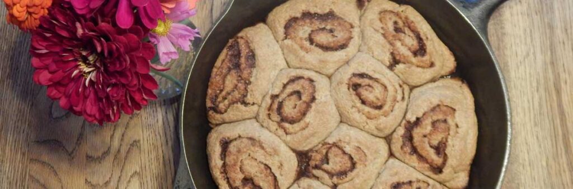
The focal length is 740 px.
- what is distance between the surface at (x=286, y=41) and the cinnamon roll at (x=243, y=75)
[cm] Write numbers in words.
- Five centimetres
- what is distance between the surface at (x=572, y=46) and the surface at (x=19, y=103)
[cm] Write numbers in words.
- Fifty-one centimetres
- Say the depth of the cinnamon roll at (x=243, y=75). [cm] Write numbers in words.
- Sixty-three centimetres
